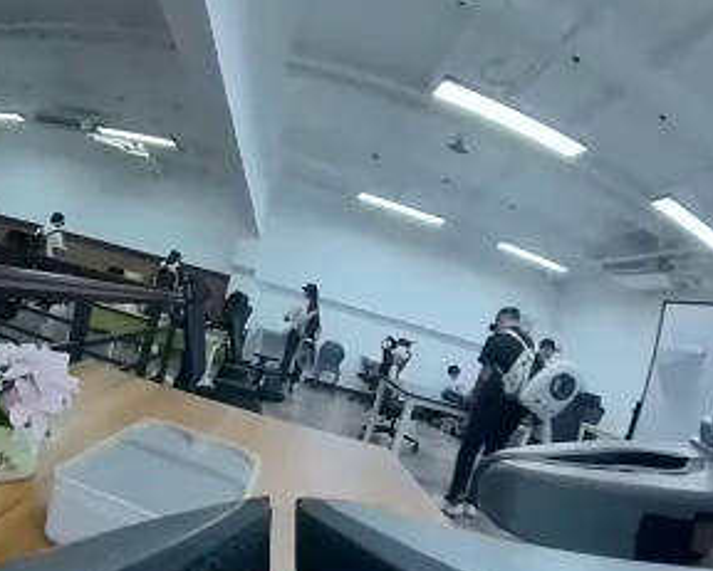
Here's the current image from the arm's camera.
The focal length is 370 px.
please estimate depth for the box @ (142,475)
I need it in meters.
0.35 m

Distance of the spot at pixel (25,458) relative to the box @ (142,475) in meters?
0.17 m

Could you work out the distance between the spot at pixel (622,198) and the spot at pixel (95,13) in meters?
6.05 m

